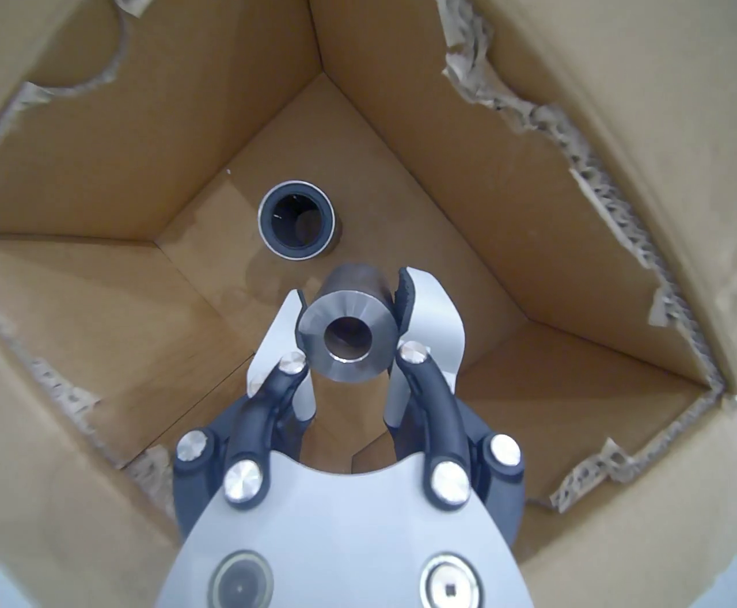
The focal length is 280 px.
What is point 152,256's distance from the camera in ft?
0.771

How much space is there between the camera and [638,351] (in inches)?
5.31

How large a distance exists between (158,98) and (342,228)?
0.148 metres

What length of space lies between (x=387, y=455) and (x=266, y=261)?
20.6cm

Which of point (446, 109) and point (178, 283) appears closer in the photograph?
point (446, 109)

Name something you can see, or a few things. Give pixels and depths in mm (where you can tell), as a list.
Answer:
- dark ring-shaped tube (296,227)
- grey metal cylinder (350,341): 105 mm

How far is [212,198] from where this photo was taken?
243 mm

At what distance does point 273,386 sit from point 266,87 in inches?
8.61

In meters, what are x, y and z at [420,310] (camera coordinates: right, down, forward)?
(0.020, 0.005, 0.093)

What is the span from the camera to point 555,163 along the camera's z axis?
0.099 m

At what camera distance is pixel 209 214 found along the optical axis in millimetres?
245

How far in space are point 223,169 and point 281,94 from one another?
8.2 cm

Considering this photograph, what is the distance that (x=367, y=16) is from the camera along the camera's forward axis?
0.407 ft

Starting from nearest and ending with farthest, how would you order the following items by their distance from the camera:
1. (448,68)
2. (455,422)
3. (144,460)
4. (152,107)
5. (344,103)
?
(455,422)
(448,68)
(144,460)
(152,107)
(344,103)

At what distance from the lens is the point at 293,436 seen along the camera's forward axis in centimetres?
8.4

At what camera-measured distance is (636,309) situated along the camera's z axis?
116 millimetres

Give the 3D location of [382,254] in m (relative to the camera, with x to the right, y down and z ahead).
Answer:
(0.020, -0.035, 0.246)

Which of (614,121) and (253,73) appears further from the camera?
(253,73)
